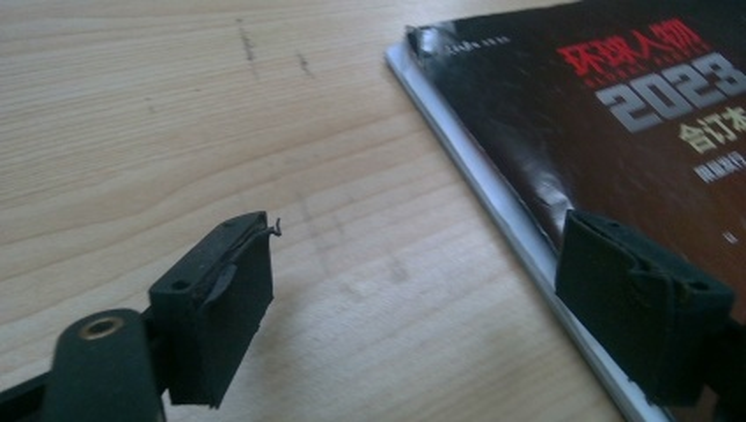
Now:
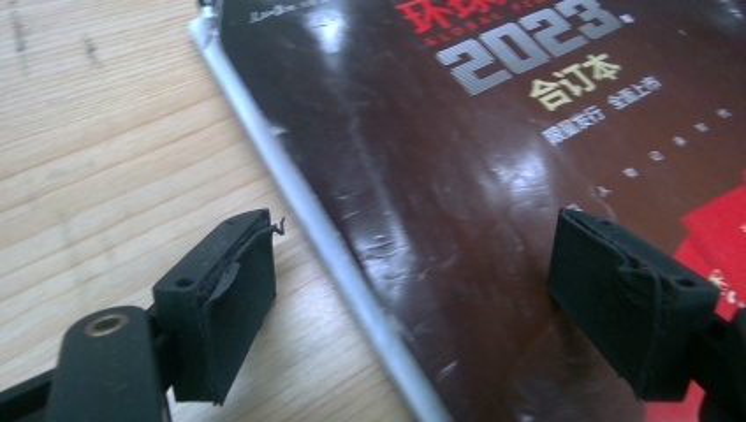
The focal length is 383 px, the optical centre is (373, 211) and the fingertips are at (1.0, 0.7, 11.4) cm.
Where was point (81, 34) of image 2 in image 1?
[294, 50]
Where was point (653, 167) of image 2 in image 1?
out of view
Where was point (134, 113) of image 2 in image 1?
[345, 118]
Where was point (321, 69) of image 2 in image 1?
[507, 97]
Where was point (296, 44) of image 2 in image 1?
[484, 75]
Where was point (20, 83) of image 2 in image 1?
[253, 85]
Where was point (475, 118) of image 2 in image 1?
[636, 151]
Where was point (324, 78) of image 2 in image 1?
[511, 105]
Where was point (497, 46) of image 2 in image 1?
[645, 93]
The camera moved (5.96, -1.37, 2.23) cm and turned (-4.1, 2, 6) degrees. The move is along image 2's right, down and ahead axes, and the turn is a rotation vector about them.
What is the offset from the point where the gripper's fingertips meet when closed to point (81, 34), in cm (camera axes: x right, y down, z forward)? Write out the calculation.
Same point in image 1: (294, 50)
Lens distortion: small
With the camera's turn undone = (294, 50) rotated by (4.1, -2, -6) degrees = (258, 26)
Disparity in x = 258 − 81 = 177 px
Pixels from centre = 258 − 373 = -115 px
Depth = (focal length × move right − pixels from centre × move ahead) ÷ disparity = (383 × 5.96 − (-115) × 2.23) ÷ 177 = (2282.68 − (-256.45)) ÷ 177 = 2539.13 ÷ 177 = 14.3 cm
Right of the camera = (x − centre x) × depth ÷ focal length = (81 − 373) × 14.3 ÷ 383 = -10.9 cm
Down from the camera = (y − centre y) × depth ÷ focal length = (34 − 211) × 14.3 ÷ 383 = -6.6 cm
From the fingertips = (right, down, depth) − fingertips = (-10.9, -6.6, 14.3) − (1.0, 0.7, 11.4) = (-11.9, -7.3, 2.9) cm
If I closed now, would that point be between the fingertips? no
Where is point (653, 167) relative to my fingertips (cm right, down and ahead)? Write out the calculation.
Same point in image 1: out of view, so can't triangulate
Depth by eye ≈ 12.2 cm
Right of the camera = (x − centre x) × depth ÷ focal length = (653 − 373) × 12.2 ÷ 383 = 8.9 cm
Down from the camera = (y − centre y) × depth ÷ focal length = (167 − 211) × 12.2 ÷ 383 = -1.4 cm
From the fingertips = (right, down, depth) − fingertips = (8.9, -1.4, 12.2) − (1.0, 0.7, 11.4) = (7.9, -2.1, 0.8) cm
If I closed now, would that point be between the fingertips? no
